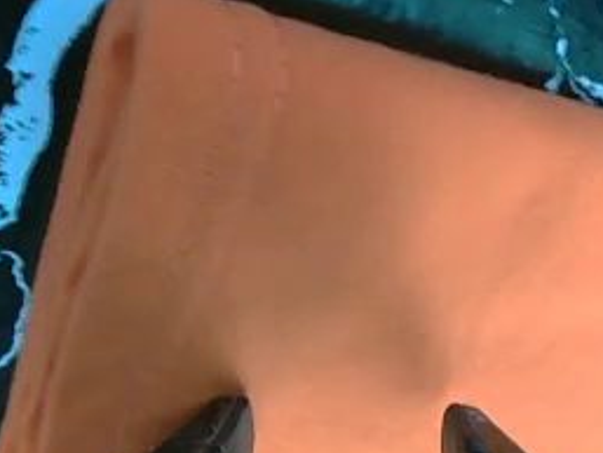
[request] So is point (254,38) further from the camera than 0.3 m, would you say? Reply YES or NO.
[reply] NO
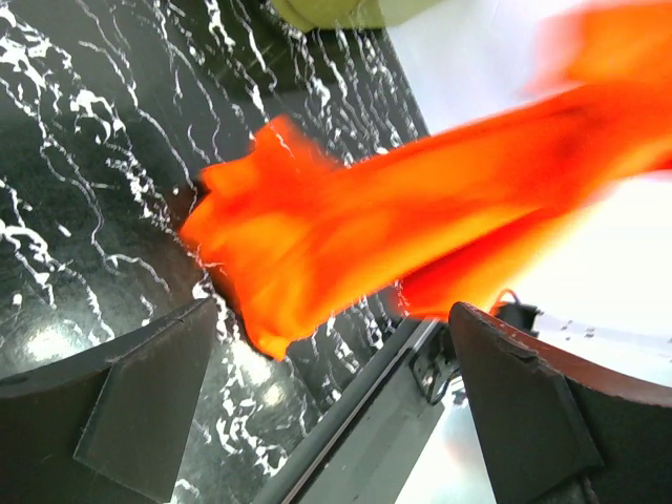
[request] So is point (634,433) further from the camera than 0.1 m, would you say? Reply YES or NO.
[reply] NO
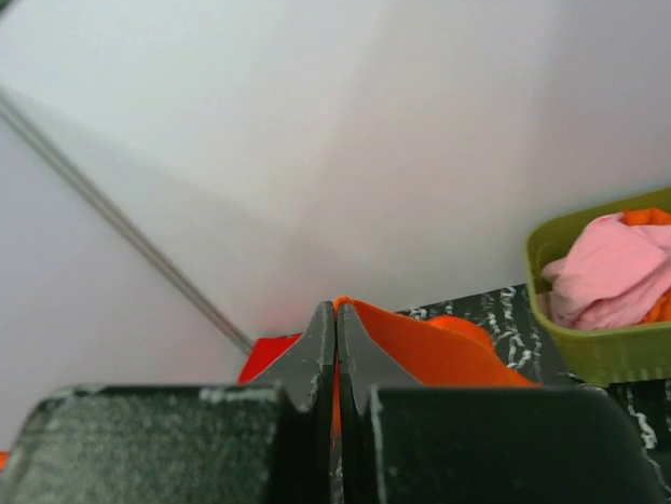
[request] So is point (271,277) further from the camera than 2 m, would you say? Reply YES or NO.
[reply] NO
